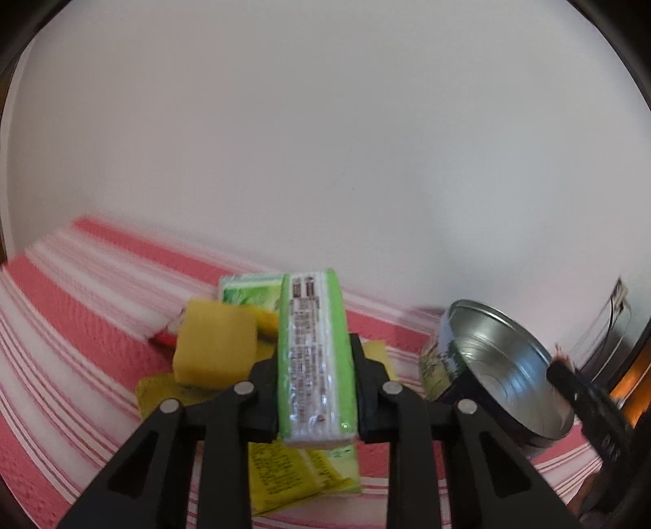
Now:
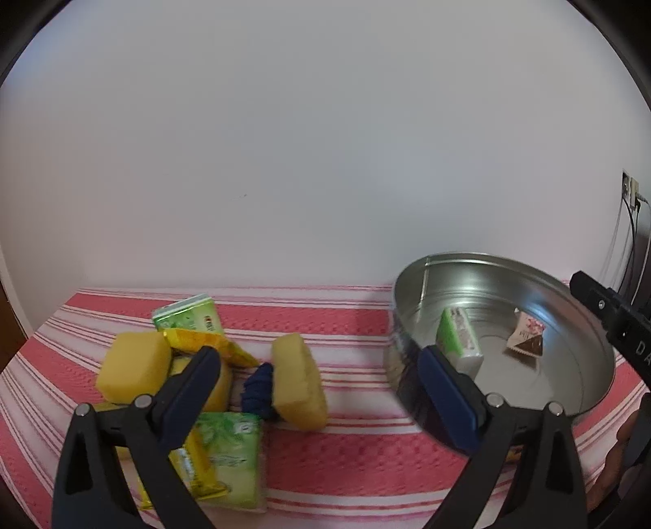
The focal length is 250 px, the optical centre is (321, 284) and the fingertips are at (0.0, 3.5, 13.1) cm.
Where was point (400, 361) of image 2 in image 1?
[448, 379]
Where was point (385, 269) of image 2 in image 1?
[418, 295]
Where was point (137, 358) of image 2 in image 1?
[229, 337]
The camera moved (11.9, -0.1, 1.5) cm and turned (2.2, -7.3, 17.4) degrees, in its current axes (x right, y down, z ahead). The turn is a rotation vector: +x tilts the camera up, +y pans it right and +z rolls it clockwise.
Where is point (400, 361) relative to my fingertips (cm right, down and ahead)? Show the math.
Match in image 1: (448, 379)
Lens distortion: too large to triangulate
Estimated depth ≈ 18.1 cm
Right of the camera ≈ 6.2 cm
Down from the camera ≈ 5.9 cm
From the fingertips = (right, down, depth) - fingertips = (6.2, 5.9, 18.1) - (0.0, 3.5, 13.1) = (6.2, 2.4, 5.0) cm
Between the fingers? no
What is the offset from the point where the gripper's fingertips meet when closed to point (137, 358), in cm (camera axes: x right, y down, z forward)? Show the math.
Match in image 1: (229, 337)
Lens distortion: too large to triangulate
Estimated depth ≈ 15.5 cm
Right of the camera ≈ -14.8 cm
Down from the camera ≈ 5.9 cm
From the fingertips = (right, down, depth) - fingertips = (-14.8, 5.9, 15.5) - (0.0, 3.5, 13.1) = (-14.8, 2.4, 2.4) cm
Between the fingers? no
